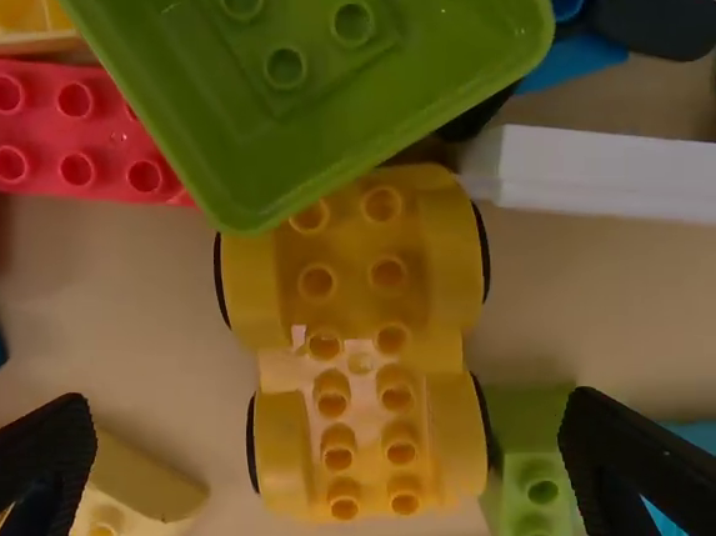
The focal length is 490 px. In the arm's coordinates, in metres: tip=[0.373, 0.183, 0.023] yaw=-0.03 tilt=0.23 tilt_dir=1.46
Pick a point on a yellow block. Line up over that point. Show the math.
Yellow block: pixel (354, 301)
Going straight down, the gripper lands at: (327, 363)
Offset right in the image ≈ 0.007 m
Offset up in the image ≈ 0.016 m
Image right, in the arm's axes = (cos(yaw), sin(yaw)) = (cos(-0.03), sin(-0.03)) = (1.000, -0.030)
Image up, in the arm's axes = (-sin(yaw), cos(yaw)) = (0.030, 1.000)
Move = offset right * image right + offset up * image up = 0.007 * (1.000, -0.030) + 0.016 * (0.030, 1.000) = (0.007, 0.016) m
New position = tip + move = (0.373, 0.183) + (0.007, 0.016) = (0.380, 0.199) m
Distance to move = sqrt(0.007^2 + 0.016^2) = 0.017 m
Lined up before the move (within 0.02 m)? 0.017 < 0.02, so yes
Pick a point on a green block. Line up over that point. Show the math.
Green block: pixel (281, 61)
Going straight down, the gripper lands at: (327, 363)
Offset right in the image ≈ -0.009 m
Offset up in the image ≈ 0.069 m
Image right, in the arm's axes = (cos(yaw), sin(yaw)) = (cos(-0.03), sin(-0.03)) = (1.000, -0.030)
Image up, in the arm's axes = (-sin(yaw), cos(yaw)) = (0.030, 1.000)
Move = offset right * image right + offset up * image up = -0.009 * (1.000, -0.030) + 0.069 * (0.030, 1.000) = (-0.007, 0.069) m
New position = tip + move = (0.373, 0.183) + (-0.007, 0.069) = (0.366, 0.252) m
Distance to move = sqrt((-0.007)^2 + 0.069^2) = 0.069 m
Lined up before the move (within 0.02 m)? 0.069 >= 0.02, so no
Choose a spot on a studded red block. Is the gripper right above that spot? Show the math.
Studded red block: pixel (68, 135)
Going straight down, the gripper lands at: (327, 363)
Offset right in the image ≈ -0.062 m
Offset up in the image ≈ 0.054 m
Image right, in the arm's axes = (cos(yaw), sin(yaw)) = (cos(-0.03), sin(-0.03)) = (1.000, -0.030)
Image up, in the arm's axes = (-sin(yaw), cos(yaw)) = (0.030, 1.000)
Move = offset right * image right + offset up * image up = -0.062 * (1.000, -0.030) + 0.054 * (0.030, 1.000) = (-0.060, 0.056) m
New position = tip + move = (0.373, 0.183) + (-0.060, 0.056) = (0.313, 0.239) m
Distance to move = sqrt((-0.060)^2 + 0.056^2) = 0.082 m
Lined up (within 0.02 m)? 0.082 >= 0.02, so no
